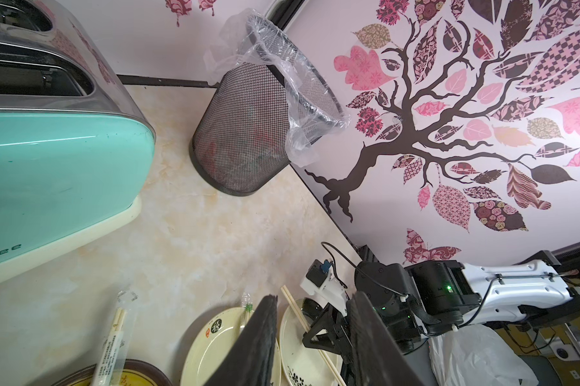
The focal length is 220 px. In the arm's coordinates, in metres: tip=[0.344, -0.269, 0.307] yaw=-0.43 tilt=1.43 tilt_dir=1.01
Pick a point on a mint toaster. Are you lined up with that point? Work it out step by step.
Mint toaster: at (66, 165)
Spot straight below the gripper: below the image
Error right in the image ≈ -0.144 m
Error up in the image ≈ 0.095 m
Image right, in the arm's axes = (cos(yaw), sin(yaw)) = (cos(-0.43), sin(-0.43)) = (0.909, -0.417)
Image up, in the arm's axes = (-sin(yaw), cos(yaw)) = (0.417, 0.909)
Move = error right × image right + error up × image up = -0.144 × (0.909, -0.417) + 0.095 × (0.417, 0.909) = (-0.091, 0.146) m
Goal = tip + move = (0.344, -0.269) + (-0.091, 0.146) = (0.253, -0.123) m
Distance to move = √((-0.091)² + 0.146²) = 0.172 m
Lined up (within 0.02 m)? 0.172 ≥ 0.02, so no
